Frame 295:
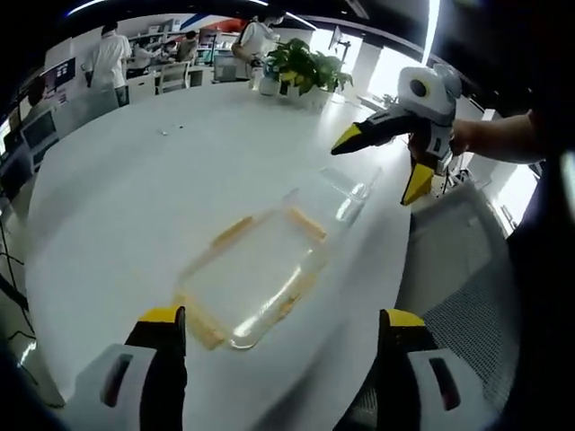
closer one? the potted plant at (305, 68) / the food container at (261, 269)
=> the food container
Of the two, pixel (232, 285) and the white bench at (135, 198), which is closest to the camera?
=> pixel (232, 285)
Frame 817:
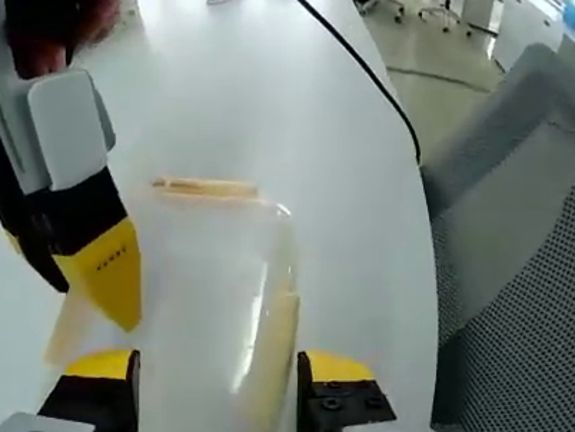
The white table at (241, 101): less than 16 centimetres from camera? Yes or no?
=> no
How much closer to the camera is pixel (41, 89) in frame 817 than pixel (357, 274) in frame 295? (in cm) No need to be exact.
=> 18 centimetres
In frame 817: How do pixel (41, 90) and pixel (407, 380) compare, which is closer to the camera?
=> pixel (41, 90)
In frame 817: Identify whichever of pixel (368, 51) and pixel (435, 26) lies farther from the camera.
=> pixel (435, 26)
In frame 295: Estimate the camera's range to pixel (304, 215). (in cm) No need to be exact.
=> ~29 centimetres
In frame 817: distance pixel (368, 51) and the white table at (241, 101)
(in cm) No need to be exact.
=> ~22 centimetres
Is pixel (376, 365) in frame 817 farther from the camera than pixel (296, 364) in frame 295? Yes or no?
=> yes
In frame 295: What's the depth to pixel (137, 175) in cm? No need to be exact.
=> ~27 centimetres
